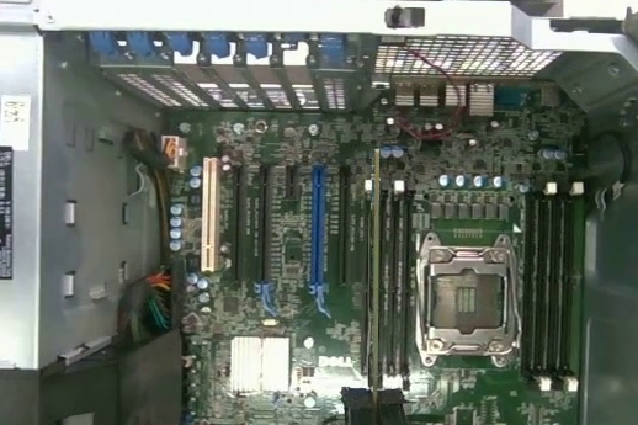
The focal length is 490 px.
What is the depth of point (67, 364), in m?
0.25
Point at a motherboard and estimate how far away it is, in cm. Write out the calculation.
Location: (472, 260)
Opposite edges: (186, 275), (580, 271)
Size in the image = √((580 - 186)² + (275 - 271)²) = 394 px
True size ≈ 30.7 cm
Distance = focal length × true size / size in the image = 490 × 30.7 / 394 = 38.2 cm
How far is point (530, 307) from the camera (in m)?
0.38
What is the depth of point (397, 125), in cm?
37.7
